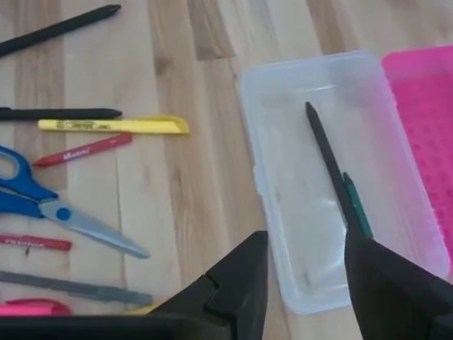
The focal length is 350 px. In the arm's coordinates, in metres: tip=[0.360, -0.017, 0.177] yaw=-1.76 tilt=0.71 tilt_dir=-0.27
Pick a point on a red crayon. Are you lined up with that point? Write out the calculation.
Red crayon: at (106, 144)
Where the gripper would land if it went straight down: (270, 285)
Error right in the image ≈ -0.153 m
Error up in the image ≈ 0.121 m
Image right, in the arm's axes = (cos(yaw), sin(yaw)) = (cos(-1.76), sin(-1.76)) = (-0.188, -0.982)
Image up, in the arm's axes = (-sin(yaw), cos(yaw)) = (0.982, -0.188)
Move = error right × image right + error up × image up = -0.153 × (-0.188, -0.982) + 0.121 × (0.982, -0.188) = (0.148, 0.127) m
Target = tip + move = (0.360, -0.017) + (0.148, 0.127) = (0.508, 0.110) m
Distance to move = √(0.148² + 0.127²) = 0.195 m
Lined up (within 0.02 m)? 0.195 ≥ 0.02, so no
